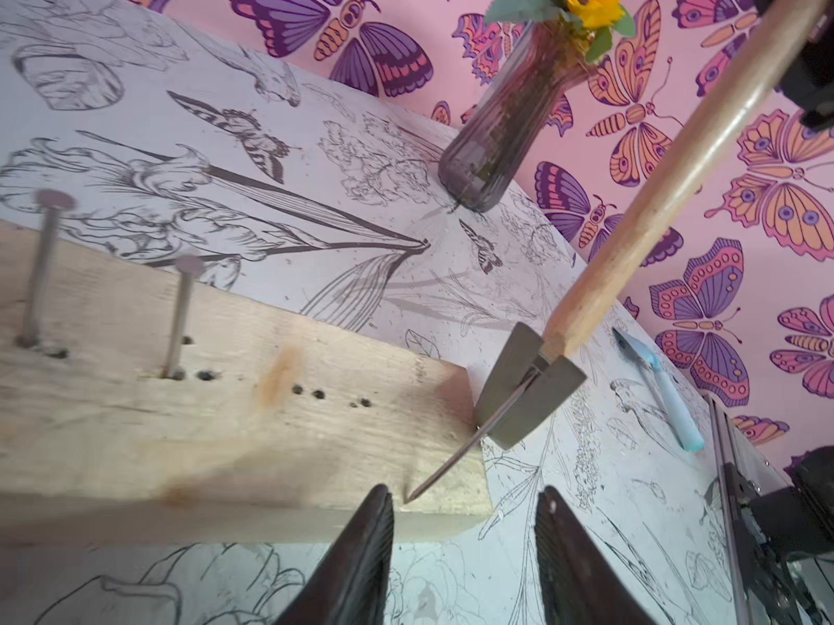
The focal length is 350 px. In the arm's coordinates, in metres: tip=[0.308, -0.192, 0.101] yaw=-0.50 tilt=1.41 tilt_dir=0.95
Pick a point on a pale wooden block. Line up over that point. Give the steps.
Pale wooden block: at (124, 457)
Going straight down, the gripper lands at: (329, 599)
Gap right in the image ≈ -0.083 m
Gap up in the image ≈ 0.012 m
Image right, in the arm's axes = (cos(yaw), sin(yaw)) = (cos(-0.50), sin(-0.50)) = (0.878, -0.479)
Image up, in the arm's axes = (-sin(yaw), cos(yaw)) = (0.479, 0.878)
Move = gap right * image right + gap up * image up = -0.083 * (0.878, -0.479) + 0.012 * (0.479, 0.878) = (-0.067, 0.050) m
Target = tip + move = (0.308, -0.192) + (-0.067, 0.050) = (0.241, -0.142) m
Distance to move = sqrt((-0.067)^2 + 0.050^2) = 0.084 m
Lined up before moving (within 0.02 m)? 0.084 >= 0.02, so no
